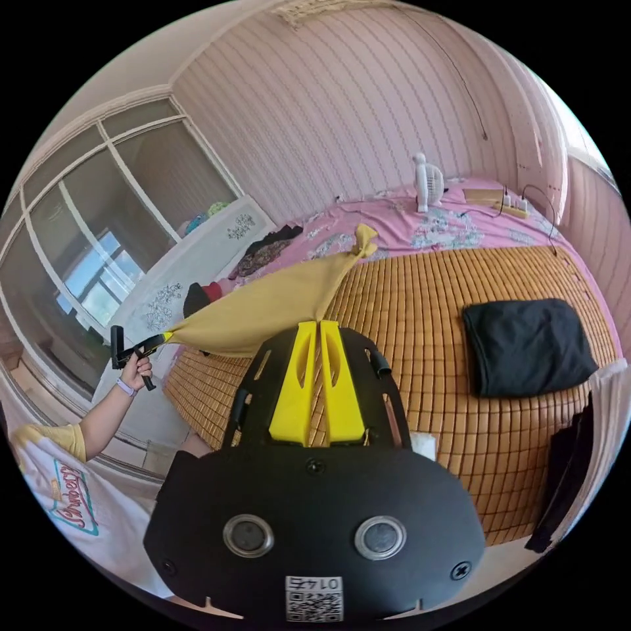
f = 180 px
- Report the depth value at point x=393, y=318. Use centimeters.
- Somewhere near 43.3 cm.
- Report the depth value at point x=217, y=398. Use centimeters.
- Somewhere near 54.1 cm.
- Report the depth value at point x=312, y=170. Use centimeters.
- Somewhere near 123.1 cm.
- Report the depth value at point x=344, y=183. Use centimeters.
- Somewhere near 125.6 cm.
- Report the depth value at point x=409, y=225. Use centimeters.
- Somewhere near 68.0 cm.
